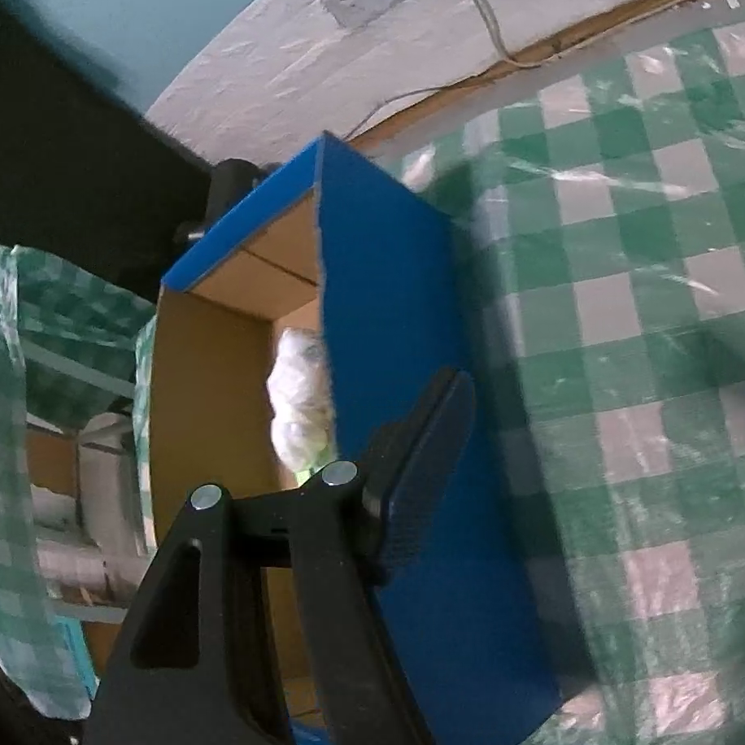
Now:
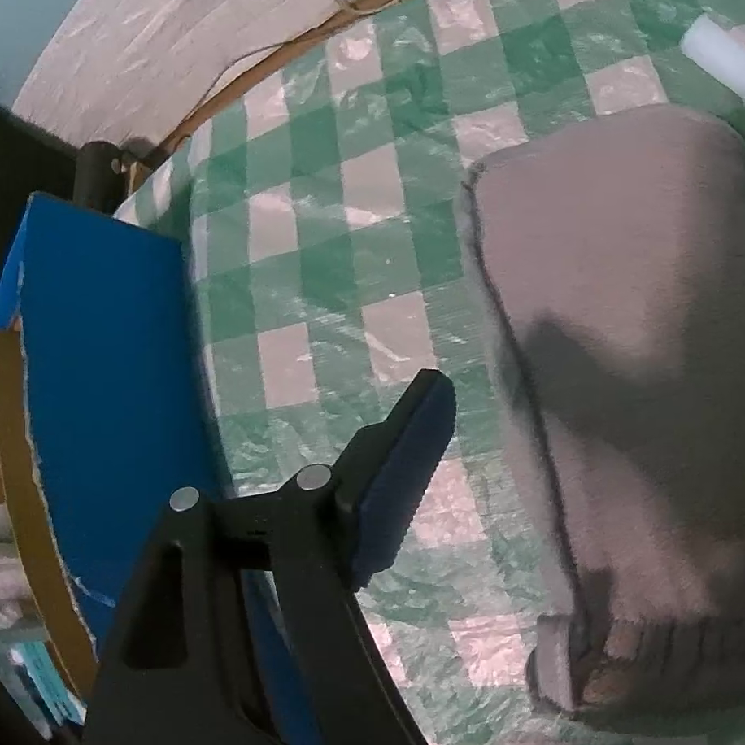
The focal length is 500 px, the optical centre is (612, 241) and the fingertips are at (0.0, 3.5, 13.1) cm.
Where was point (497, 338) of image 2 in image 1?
out of view
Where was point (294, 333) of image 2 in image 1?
[616, 281]
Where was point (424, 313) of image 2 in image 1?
[741, 262]
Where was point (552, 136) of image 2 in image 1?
out of view
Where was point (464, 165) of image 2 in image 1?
out of view
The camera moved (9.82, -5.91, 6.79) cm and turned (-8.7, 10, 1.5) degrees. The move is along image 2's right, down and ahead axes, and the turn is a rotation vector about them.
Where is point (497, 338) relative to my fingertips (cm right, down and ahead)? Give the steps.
In image 1: out of view, so can't triangulate
Estimated depth ≈ 15.8 cm
Right of the camera ≈ -3.7 cm
Down from the camera ≈ 3.2 cm
Offset = (right, down, depth) − fingertips = (-3.7, 3.2, 15.8) − (0.0, 3.5, 13.1) = (-3.7, -0.3, 2.7) cm
Between the fingers? no
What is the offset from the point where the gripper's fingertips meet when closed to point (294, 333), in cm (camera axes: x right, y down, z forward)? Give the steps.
In image 1: (616, 281)
Lens distortion: too large to triangulate
Estimated depth ≈ 18.8 cm
Right of the camera ≈ -14.2 cm
Down from the camera ≈ 4.1 cm
Offset = (right, down, depth) − fingertips = (-14.2, 4.1, 18.8) − (0.0, 3.5, 13.1) = (-14.2, 0.6, 5.7) cm
Between the fingers? no
